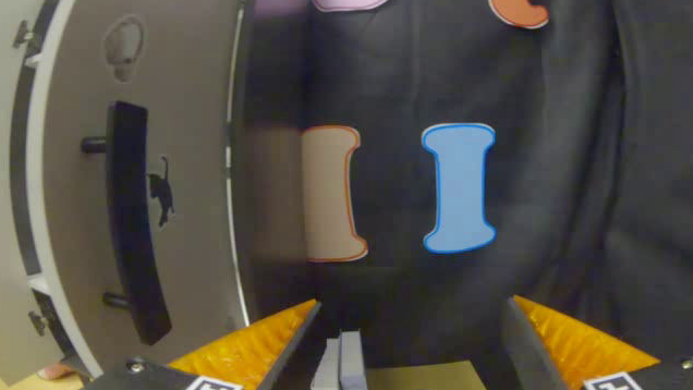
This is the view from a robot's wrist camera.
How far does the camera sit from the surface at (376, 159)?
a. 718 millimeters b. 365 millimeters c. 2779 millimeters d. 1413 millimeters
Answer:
a.
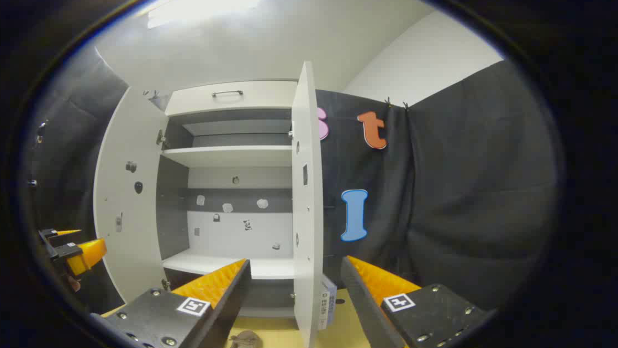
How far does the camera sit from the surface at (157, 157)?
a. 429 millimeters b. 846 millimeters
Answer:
a.
